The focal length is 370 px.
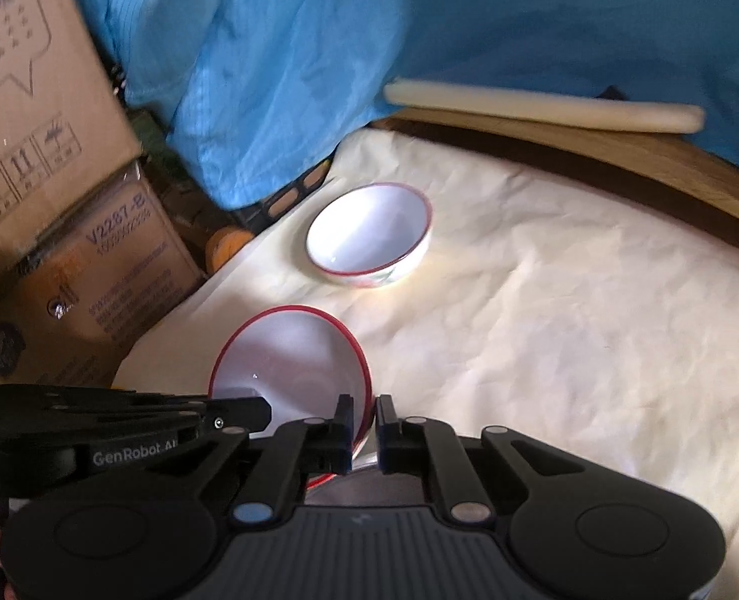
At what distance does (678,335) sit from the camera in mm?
162

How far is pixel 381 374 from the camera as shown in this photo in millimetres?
211

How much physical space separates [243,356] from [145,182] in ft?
0.551

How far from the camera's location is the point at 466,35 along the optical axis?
8.66 inches

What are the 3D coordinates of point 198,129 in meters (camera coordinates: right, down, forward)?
(-0.113, -0.115, 0.210)

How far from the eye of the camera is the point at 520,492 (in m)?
0.063

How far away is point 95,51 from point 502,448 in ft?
0.844

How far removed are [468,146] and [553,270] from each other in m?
0.133

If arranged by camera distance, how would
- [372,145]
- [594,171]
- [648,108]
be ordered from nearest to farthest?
[648,108] < [594,171] < [372,145]

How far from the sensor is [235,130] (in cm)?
22.9

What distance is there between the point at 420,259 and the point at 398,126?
0.144 meters

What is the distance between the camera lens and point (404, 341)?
0.721 feet

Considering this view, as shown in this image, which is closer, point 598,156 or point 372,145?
point 598,156

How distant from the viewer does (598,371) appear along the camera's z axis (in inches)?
6.79

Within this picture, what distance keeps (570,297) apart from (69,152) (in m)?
0.302

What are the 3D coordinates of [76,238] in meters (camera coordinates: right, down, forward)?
(-0.202, -0.046, 0.196)

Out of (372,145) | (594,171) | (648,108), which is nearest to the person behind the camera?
(648,108)

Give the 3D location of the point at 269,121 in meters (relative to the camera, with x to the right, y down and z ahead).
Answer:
(-0.073, -0.132, 0.245)

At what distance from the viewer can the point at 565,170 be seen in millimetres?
243

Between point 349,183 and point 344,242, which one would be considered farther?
point 349,183

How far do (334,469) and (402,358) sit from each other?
121 mm

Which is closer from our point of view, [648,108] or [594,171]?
[648,108]

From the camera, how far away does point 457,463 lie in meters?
0.074
